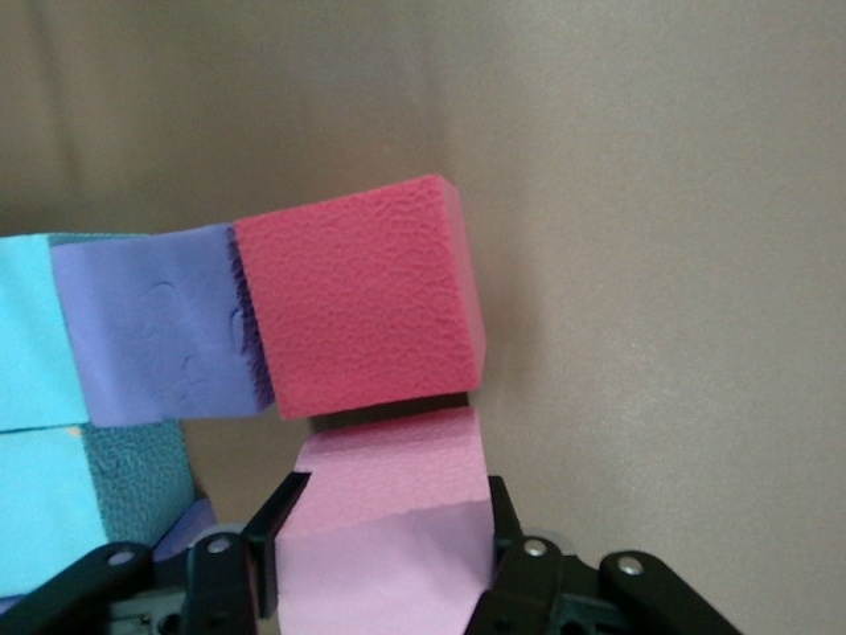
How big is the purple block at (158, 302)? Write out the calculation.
Physical size ~ 5.5 cm
Edge pixels: (149, 236), (175, 418)
Size in pixels = sqrt((175 - 149)**2 + (418 - 236)**2) = 184 px
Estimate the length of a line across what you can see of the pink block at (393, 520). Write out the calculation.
Physical size ~ 5.2 cm
Edge pixels: (287, 520), (492, 520)
Size in pixels = 492 - 287 = 205 px
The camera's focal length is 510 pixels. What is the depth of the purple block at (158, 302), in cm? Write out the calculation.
Distance = focal length * physical size / size in pixels = 510 * 5.5 / 184 = 15.2 cm
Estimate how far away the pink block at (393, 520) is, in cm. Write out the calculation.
Distance = focal length * physical size / size in pixels = 510 * 5.2 / 205 = 12.9 cm
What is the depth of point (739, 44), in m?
0.167
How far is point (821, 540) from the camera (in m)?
0.189
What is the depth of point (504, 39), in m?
0.178
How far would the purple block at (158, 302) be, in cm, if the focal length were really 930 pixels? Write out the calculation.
Distance = focal length * physical size / size in pixels = 930 * 5.5 / 184 = 27.8 cm
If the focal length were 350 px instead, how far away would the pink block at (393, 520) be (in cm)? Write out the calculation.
Distance = focal length * physical size / size in pixels = 350 * 5.2 / 205 = 8.9 cm
